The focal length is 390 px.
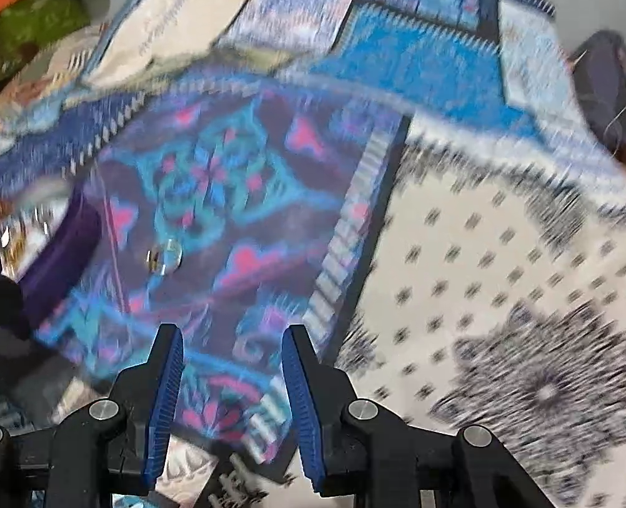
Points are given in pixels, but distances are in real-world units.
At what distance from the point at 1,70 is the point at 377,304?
1.830 meters

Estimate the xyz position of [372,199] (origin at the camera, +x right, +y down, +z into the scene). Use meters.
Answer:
(0.033, -0.029, 0.209)

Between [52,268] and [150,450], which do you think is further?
[52,268]

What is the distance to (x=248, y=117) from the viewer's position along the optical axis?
248 mm

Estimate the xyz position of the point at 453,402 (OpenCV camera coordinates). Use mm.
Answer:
(66, 66, 158)

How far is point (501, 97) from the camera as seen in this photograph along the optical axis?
400 mm

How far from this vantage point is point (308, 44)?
462 mm

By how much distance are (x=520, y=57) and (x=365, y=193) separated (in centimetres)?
44.4

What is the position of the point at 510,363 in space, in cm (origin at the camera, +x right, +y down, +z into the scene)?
(9.8, 5.2, 16.5)

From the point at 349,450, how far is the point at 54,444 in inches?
2.36

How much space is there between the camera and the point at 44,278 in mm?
171

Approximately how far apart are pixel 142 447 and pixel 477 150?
9.88 inches

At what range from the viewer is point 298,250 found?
203 mm

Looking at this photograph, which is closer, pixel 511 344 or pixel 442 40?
pixel 511 344

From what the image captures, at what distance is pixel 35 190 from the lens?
0.201 m

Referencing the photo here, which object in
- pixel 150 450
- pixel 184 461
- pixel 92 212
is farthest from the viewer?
pixel 92 212

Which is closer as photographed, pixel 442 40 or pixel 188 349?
pixel 188 349

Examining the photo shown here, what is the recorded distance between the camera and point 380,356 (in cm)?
18.5

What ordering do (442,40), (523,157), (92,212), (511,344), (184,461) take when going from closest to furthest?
(184,461) → (511,344) → (92,212) → (523,157) → (442,40)

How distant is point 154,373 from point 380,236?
144 millimetres

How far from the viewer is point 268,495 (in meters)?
0.137

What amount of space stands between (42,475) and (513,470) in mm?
95

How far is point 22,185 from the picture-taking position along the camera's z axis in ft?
0.780
